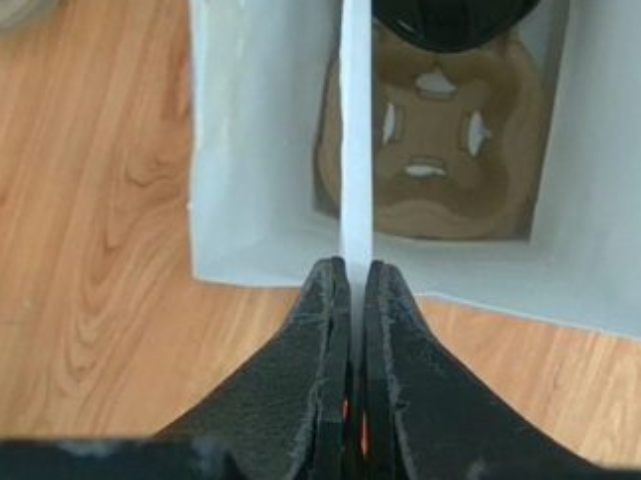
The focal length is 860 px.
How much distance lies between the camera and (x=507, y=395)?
470mm

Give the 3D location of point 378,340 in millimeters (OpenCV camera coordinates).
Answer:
(7, 12, 105)

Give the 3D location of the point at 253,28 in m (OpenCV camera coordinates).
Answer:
(-0.021, -0.066, 0.264)

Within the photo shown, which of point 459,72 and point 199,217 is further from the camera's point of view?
point 459,72

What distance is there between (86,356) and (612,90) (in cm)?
32.8

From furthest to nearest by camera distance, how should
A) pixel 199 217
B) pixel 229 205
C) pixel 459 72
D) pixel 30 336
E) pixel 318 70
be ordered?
pixel 30 336, pixel 459 72, pixel 318 70, pixel 229 205, pixel 199 217

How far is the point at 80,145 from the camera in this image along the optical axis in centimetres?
48.6

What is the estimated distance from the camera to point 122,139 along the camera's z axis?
0.482m

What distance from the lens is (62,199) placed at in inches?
19.31

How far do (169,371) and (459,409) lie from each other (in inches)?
16.71

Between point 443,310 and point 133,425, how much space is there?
0.614ft

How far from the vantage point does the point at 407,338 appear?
0.105 meters

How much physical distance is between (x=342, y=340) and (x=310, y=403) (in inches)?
0.85

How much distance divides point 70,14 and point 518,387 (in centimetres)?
32.3

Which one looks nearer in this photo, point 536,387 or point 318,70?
point 318,70

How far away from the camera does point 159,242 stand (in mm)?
486

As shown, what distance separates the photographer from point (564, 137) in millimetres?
385

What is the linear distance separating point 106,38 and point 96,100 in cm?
3.5

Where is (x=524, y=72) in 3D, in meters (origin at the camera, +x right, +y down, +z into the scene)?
(0.100, -0.082, 0.409)

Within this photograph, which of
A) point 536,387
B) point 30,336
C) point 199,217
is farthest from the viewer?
point 30,336

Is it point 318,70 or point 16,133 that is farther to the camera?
point 16,133

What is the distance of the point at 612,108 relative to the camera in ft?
1.019

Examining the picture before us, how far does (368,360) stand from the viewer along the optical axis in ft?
0.331
